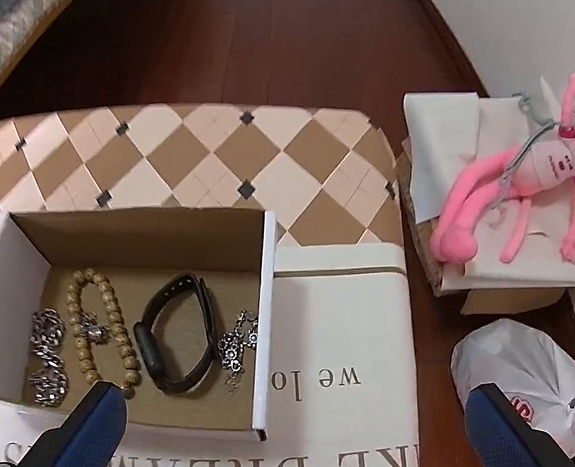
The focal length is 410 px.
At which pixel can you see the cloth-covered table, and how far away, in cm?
(345,456), 21.9 cm

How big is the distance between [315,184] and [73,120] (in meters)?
0.259

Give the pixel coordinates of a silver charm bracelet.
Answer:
[237,349]

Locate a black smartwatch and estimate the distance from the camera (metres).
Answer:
(174,339), 0.254 metres

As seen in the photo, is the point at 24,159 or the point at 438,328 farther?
the point at 438,328

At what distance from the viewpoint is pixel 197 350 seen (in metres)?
0.251

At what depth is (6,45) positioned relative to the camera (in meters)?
0.546

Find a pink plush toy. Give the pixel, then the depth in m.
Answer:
[544,177], 0.610 m

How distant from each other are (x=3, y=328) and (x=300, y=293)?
0.204 metres

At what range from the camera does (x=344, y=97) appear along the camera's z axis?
3.605 feet

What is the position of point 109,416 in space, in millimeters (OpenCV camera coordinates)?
(-46, 46, 89)

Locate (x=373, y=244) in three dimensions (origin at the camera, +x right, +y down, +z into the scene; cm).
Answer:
(6.4, 0.8, 30.0)

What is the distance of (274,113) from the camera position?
37.5 cm

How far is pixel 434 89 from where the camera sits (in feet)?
3.797

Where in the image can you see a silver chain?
(48, 356)

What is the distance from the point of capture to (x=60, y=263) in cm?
27.4

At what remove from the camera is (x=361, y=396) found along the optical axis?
240mm

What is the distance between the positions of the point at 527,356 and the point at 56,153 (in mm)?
710

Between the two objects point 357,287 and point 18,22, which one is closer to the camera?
point 357,287

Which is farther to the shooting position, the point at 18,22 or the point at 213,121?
the point at 18,22

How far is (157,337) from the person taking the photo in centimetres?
25.5

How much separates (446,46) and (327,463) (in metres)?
1.434

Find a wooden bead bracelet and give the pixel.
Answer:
(99, 333)
